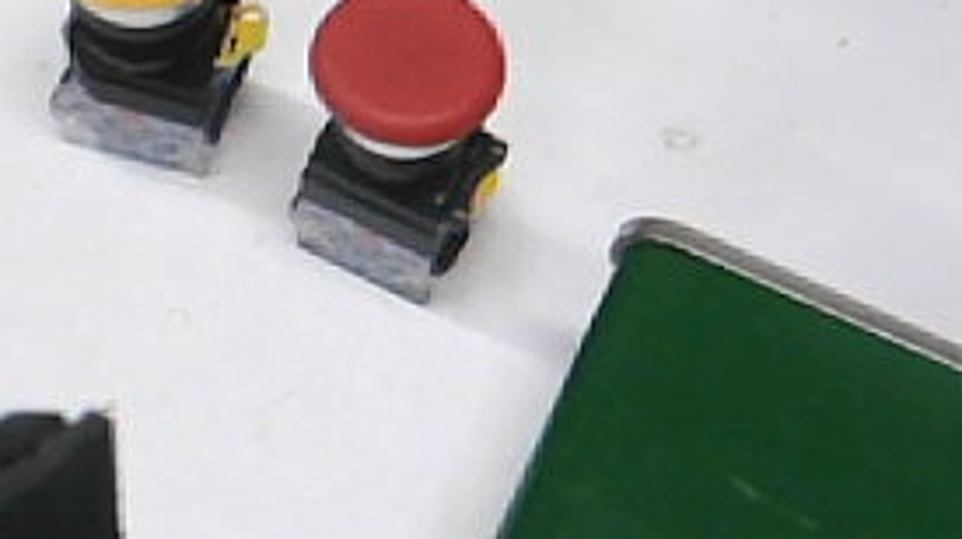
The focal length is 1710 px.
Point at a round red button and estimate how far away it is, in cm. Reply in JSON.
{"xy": [407, 64], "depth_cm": 33.0}
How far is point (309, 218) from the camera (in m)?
0.373
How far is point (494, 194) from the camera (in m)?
0.401
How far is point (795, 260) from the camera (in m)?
0.408
